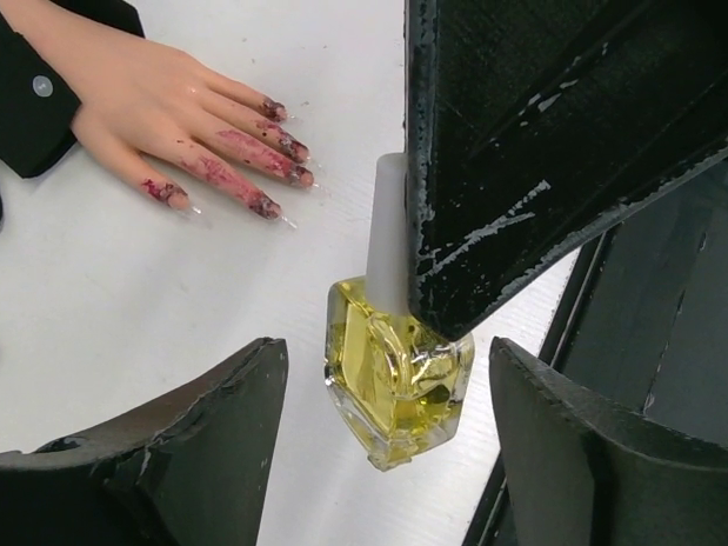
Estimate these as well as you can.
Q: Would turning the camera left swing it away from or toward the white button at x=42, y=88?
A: toward
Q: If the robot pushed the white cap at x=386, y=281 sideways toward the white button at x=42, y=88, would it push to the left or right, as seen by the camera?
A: left
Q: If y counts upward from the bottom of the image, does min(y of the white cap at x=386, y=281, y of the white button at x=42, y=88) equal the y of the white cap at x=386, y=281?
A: yes
